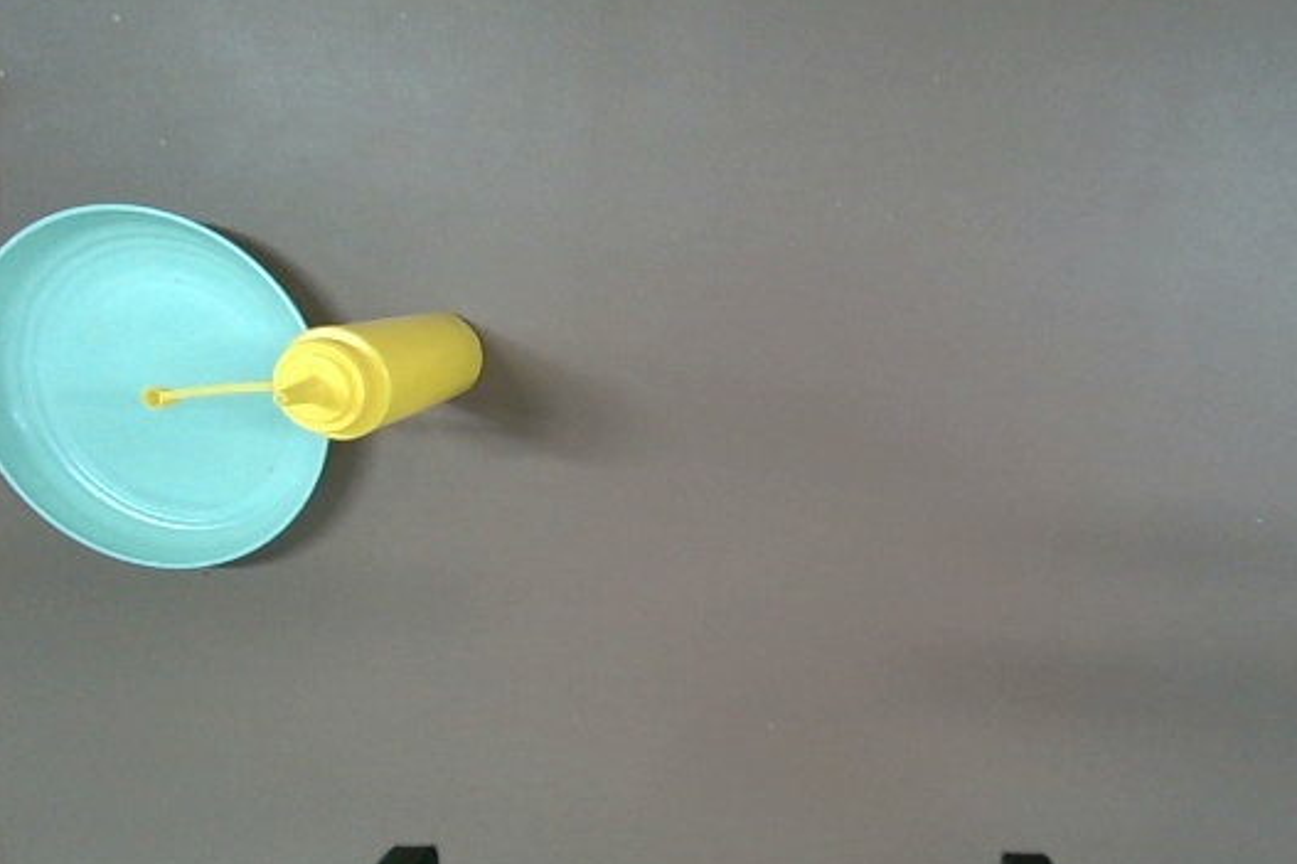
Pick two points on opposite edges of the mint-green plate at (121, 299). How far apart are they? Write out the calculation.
True size ≈ 19.6 cm
Opposite edges: (162, 212), (162, 567)
Size in the image = 567 - 212 = 355 px
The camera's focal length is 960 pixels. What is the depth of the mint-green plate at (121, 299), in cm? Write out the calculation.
Distance from the camera = focal length * true size / size in the image = 960 * 19.6 / 355 = 53.0 cm
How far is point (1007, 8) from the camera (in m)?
0.48
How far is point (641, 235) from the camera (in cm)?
51.1
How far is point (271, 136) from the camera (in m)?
0.50
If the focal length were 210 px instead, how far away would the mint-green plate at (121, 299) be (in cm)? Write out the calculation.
Distance from the camera = focal length * true size / size in the image = 210 * 19.6 / 355 = 11.6 cm
